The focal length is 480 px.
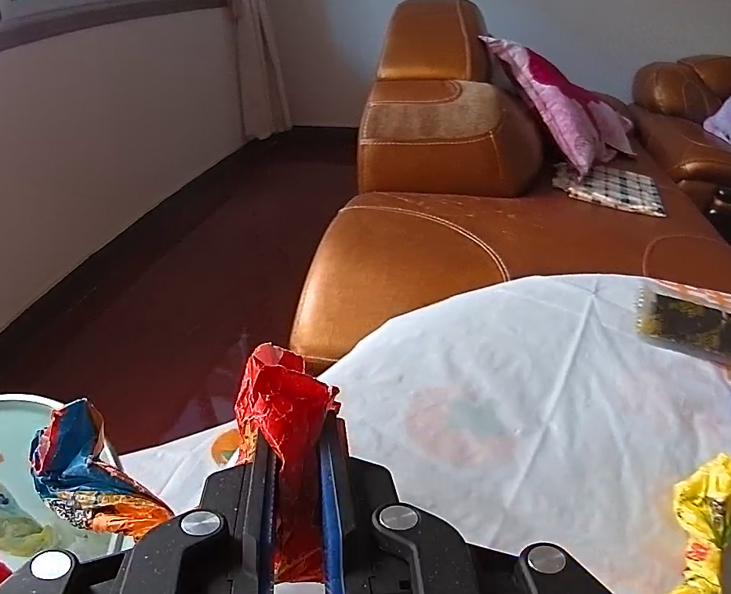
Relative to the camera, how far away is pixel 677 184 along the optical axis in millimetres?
1487

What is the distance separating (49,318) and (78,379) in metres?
0.289

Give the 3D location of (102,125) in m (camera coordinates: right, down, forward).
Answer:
(-0.884, -0.606, 1.417)

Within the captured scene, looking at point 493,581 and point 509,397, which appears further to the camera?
point 509,397

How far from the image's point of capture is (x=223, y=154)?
226.4cm

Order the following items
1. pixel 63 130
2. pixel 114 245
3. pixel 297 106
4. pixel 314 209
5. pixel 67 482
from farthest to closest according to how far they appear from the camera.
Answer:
pixel 297 106, pixel 314 209, pixel 114 245, pixel 63 130, pixel 67 482

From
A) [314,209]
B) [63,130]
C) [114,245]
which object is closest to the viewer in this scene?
[63,130]

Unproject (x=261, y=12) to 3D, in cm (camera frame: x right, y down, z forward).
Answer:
(-47.2, -144.0, 210.9)

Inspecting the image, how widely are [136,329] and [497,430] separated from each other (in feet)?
4.404

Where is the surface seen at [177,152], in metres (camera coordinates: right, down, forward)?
(-0.785, -0.625, 1.896)

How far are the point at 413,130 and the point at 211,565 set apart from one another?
1.123m

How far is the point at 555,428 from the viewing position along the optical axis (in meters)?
0.260

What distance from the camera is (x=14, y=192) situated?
1.098 meters

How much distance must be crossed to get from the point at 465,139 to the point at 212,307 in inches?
35.61

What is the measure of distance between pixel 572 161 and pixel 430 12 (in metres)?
0.645

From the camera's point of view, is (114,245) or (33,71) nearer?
(33,71)

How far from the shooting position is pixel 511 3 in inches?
82.01

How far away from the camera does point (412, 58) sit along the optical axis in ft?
4.062

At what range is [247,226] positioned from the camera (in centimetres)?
192.2

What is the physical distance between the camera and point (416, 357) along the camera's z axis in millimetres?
303

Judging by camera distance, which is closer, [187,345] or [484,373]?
[484,373]

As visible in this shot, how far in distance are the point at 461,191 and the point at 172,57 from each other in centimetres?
139.4

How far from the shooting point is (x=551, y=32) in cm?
211.7
